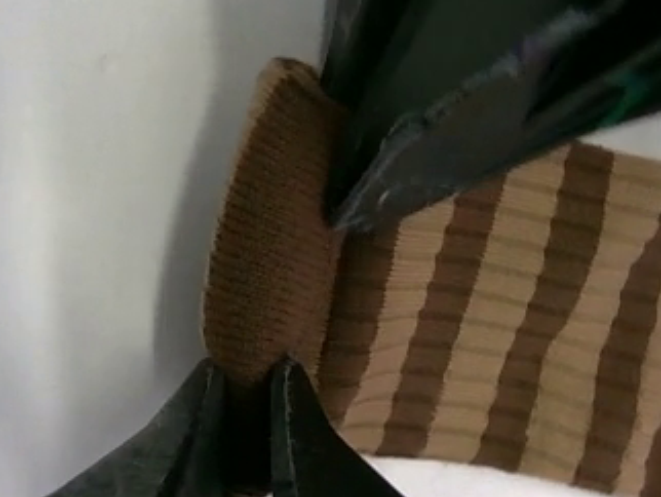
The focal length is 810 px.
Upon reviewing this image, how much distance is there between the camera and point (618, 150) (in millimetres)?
185

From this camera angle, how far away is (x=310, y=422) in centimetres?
11.1

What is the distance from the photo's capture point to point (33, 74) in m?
0.140

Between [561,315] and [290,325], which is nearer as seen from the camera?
[290,325]

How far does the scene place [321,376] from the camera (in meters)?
0.161

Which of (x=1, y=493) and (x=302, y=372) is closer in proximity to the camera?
(x=302, y=372)

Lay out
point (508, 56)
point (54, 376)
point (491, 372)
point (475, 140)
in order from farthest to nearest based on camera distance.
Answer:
point (491, 372) → point (54, 376) → point (475, 140) → point (508, 56)

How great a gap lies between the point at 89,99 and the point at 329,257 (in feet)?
0.172

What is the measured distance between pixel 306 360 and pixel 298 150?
41mm

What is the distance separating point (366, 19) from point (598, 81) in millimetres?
36

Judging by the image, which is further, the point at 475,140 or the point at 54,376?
the point at 54,376

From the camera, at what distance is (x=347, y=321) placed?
0.161 m

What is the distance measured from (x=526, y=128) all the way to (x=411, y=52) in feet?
0.081

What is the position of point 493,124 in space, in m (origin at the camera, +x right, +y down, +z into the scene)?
(0.024, -0.019, 0.124)

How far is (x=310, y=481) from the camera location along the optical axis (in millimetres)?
89

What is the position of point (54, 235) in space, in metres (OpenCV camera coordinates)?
(-0.052, -0.002, 0.149)

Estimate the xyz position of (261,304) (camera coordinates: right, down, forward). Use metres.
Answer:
(-0.012, 0.010, 0.138)

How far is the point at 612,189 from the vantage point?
17.6 centimetres

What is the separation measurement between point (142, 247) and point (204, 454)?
6.7 centimetres

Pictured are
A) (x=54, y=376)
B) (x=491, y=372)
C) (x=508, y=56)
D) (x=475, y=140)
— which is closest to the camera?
(x=508, y=56)

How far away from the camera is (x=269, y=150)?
0.132 metres

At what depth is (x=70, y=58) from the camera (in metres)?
0.142
